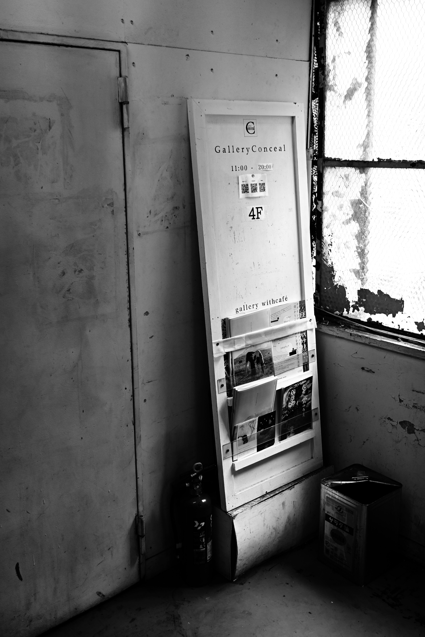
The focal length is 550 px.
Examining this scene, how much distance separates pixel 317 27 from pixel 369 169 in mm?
761

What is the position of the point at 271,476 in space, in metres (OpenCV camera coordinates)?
(0.29, 0.78, 2.73)

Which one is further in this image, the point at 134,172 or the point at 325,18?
the point at 325,18

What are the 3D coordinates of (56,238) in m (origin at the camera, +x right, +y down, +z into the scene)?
(-0.58, -0.30, 2.05)

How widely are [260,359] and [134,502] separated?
2.81ft

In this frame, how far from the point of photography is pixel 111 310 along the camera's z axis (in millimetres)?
2248

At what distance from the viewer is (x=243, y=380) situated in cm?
255

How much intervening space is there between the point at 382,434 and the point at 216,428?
0.88 meters

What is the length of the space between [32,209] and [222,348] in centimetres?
99

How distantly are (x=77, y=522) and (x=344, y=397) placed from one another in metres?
1.46

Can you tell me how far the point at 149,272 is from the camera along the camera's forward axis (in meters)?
2.35

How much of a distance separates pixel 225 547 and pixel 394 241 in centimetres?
163

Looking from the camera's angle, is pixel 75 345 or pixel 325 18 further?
pixel 325 18

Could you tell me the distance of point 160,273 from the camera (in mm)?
2389

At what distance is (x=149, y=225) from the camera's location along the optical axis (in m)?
2.31

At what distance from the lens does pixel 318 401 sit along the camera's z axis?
2.92 metres

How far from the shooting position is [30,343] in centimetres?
204

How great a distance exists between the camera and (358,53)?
2.61m

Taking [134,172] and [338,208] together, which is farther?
[338,208]

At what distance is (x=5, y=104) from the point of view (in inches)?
73.1

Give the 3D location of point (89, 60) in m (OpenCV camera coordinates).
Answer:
(-0.45, -0.94, 2.01)
